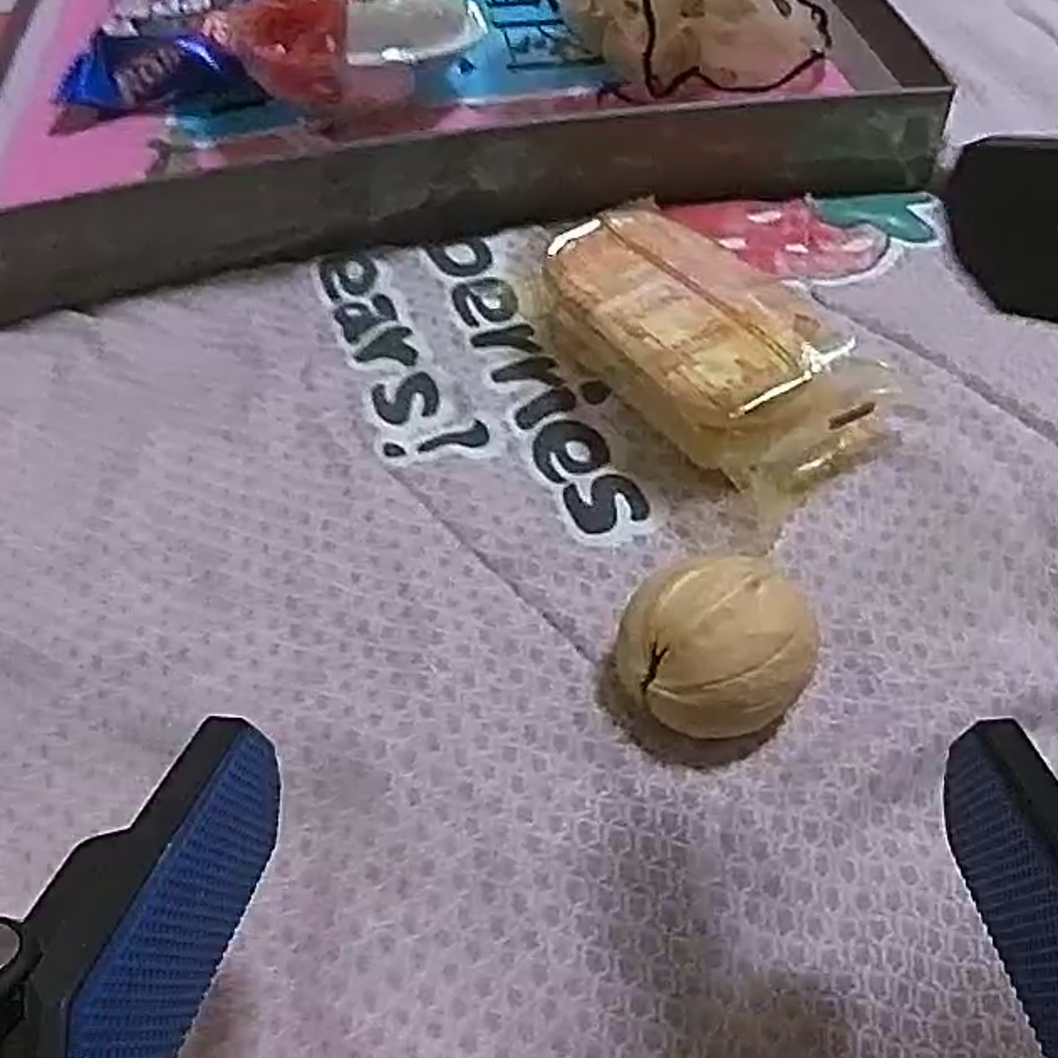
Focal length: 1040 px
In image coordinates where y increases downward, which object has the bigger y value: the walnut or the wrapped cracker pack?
the walnut

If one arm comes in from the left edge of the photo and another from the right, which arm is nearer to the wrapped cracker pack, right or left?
right

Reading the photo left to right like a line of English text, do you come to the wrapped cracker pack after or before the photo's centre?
after

